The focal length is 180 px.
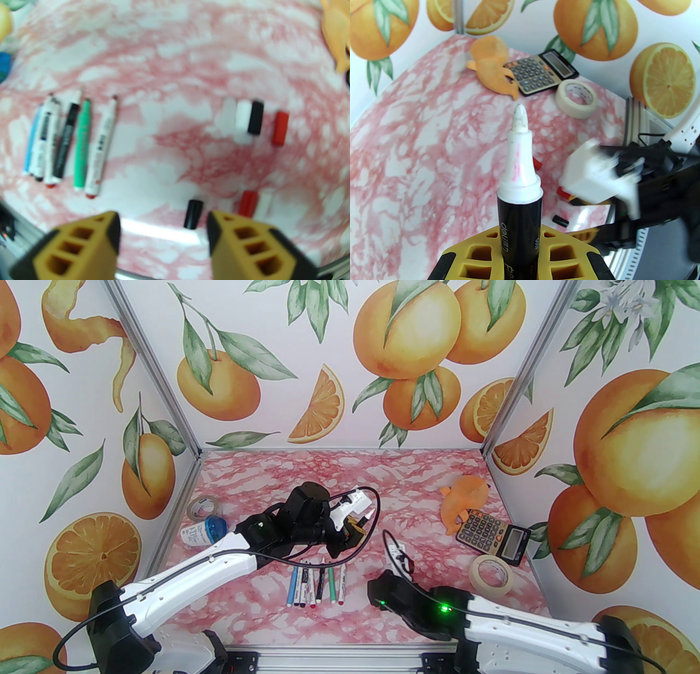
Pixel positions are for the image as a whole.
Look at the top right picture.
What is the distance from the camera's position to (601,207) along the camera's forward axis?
0.350m

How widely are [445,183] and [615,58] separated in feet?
1.940

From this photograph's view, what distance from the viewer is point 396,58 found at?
1.461 feet

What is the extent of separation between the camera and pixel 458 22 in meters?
0.593

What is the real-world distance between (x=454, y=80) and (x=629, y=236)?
1.712ft

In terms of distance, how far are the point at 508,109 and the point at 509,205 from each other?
0.405 meters

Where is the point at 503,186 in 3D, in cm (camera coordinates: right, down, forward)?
(-0.5, 1.4, 5.5)

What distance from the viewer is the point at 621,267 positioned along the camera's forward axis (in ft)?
0.912

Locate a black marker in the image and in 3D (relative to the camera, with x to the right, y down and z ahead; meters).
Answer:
[519, 216], at (0.000, 0.023, 0.053)

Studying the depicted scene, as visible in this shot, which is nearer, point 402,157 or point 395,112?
point 402,157

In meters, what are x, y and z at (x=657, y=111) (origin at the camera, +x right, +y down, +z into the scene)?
(0.514, -0.109, 0.534)

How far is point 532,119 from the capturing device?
0.440m

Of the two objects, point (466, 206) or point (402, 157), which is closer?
point (466, 206)

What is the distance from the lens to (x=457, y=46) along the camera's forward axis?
0.570 m

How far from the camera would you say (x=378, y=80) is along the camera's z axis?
1.366ft

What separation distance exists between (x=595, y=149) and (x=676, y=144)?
24.5 centimetres

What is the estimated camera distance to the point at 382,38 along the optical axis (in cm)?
34.7
